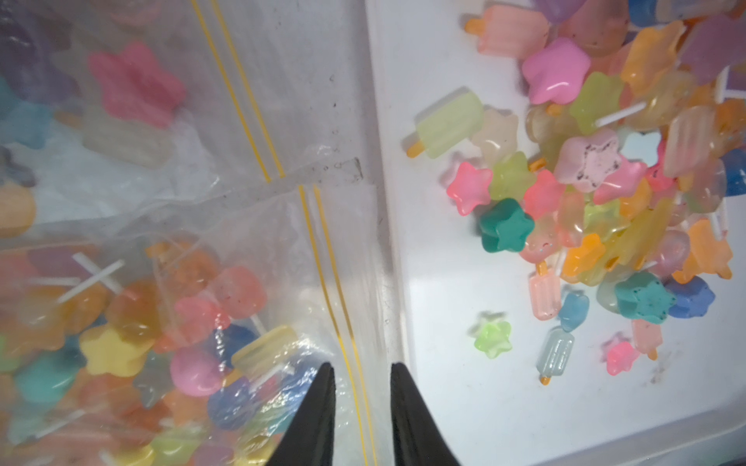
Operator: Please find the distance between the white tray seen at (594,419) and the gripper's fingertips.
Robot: 19.4 cm.
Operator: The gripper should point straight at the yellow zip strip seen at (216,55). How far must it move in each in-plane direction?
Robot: Left: 5.2 cm, then up: 9.7 cm.
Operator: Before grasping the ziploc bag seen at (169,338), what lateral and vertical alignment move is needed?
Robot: Left: 8.1 cm, then up: 0.2 cm.
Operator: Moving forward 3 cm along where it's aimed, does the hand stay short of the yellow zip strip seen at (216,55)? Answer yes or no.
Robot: Yes.
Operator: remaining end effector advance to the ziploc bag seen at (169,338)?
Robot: 1.4 cm.
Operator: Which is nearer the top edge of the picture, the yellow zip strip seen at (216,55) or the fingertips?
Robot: The yellow zip strip seen at (216,55).
